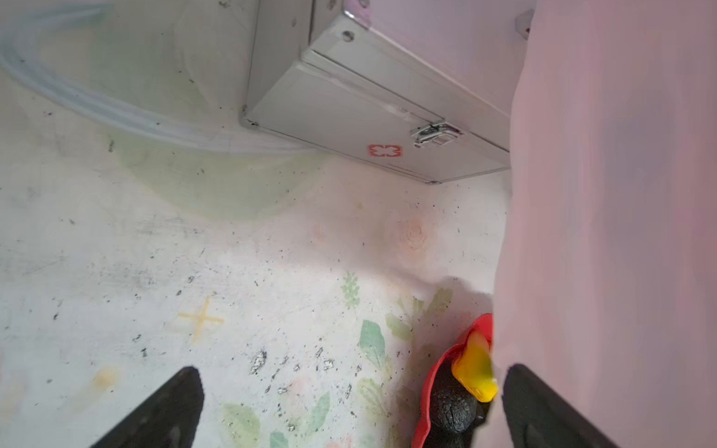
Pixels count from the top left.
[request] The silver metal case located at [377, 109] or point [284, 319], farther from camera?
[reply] Point [284, 319].
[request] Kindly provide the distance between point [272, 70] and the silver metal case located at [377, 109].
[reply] 0.076 m.
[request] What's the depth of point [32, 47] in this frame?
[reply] 0.187 m.
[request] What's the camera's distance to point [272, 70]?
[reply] 0.205 m.
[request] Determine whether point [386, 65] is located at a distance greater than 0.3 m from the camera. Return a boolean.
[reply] False
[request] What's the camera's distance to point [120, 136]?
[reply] 0.210 m.
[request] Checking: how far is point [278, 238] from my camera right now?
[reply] 0.271 m.
